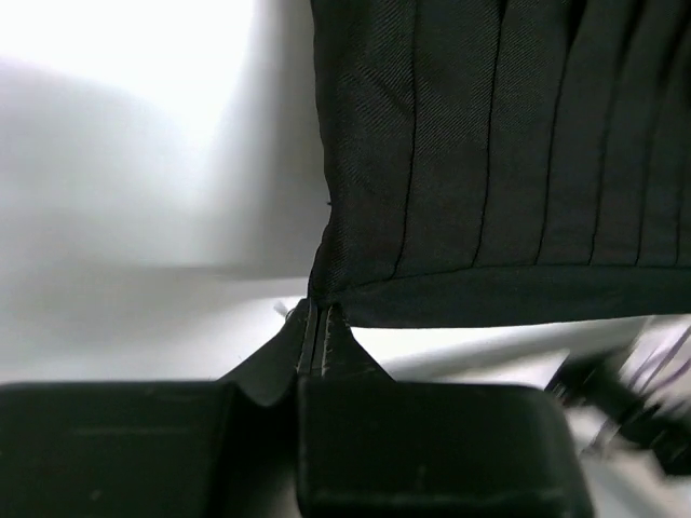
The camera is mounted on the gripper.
[request] How far from the camera would you say the spot at <189, 233> is?
[reply] Approximately 172 millimetres.
[request] Estimate the real-world distance between the spot at <543, 288> and the spot at <110, 155>.
[reply] Approximately 253 millimetres.
[request] In this picture, how far from the camera is the spot at <113, 116>?
[reply] Approximately 137 millimetres.
[request] which of the spot at <110, 155> and the spot at <665, 218> does the camera see from farther away
[reply] The spot at <665, 218>.
